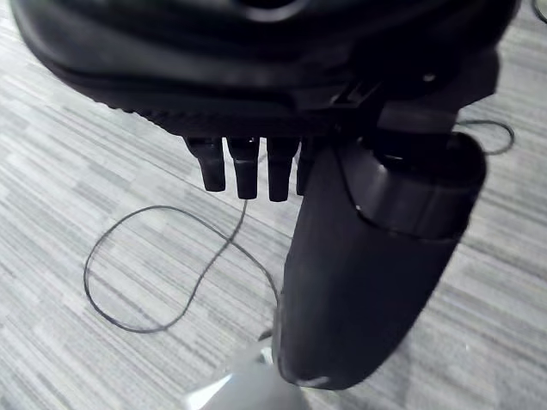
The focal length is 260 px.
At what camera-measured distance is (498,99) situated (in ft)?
1.879

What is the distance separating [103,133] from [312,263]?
0.983 m

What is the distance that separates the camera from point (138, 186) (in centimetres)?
76.4

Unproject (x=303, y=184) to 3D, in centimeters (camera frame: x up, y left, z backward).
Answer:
(0.9, -1.3, -11.2)

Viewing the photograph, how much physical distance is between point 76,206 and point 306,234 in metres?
0.945

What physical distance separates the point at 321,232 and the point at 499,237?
63.3 cm

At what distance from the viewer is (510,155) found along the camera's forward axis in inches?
21.19

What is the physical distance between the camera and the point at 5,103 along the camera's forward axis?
1025mm

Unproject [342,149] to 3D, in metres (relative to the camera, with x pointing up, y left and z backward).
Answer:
(0.013, -0.016, -0.060)

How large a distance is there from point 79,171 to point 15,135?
1.190 feet

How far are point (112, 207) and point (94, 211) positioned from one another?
62 millimetres

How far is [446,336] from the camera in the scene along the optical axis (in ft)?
1.597

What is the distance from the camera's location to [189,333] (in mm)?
620

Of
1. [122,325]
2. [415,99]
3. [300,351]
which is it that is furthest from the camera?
[122,325]

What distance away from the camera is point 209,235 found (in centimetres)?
66.9

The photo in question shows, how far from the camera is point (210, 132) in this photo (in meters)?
0.076

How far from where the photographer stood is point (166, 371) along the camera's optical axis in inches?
24.06

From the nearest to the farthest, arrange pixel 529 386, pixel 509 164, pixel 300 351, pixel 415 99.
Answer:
pixel 415 99
pixel 300 351
pixel 529 386
pixel 509 164

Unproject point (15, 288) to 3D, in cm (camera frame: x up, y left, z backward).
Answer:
(-24.8, 76.1, -78.6)

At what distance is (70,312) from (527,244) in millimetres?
1101

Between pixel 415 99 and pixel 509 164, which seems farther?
pixel 509 164

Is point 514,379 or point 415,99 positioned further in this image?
point 514,379

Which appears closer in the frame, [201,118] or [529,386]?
[201,118]
